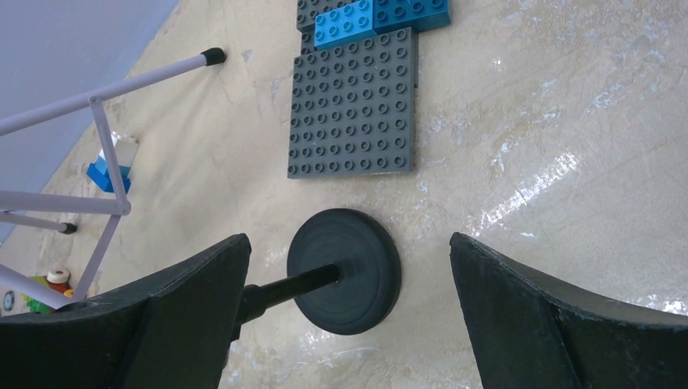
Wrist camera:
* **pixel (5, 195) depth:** 34.4 cm.
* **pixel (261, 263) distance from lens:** 38.4 cm.
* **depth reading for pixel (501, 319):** 10.0 cm.
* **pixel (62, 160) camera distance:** 65.4 cm.
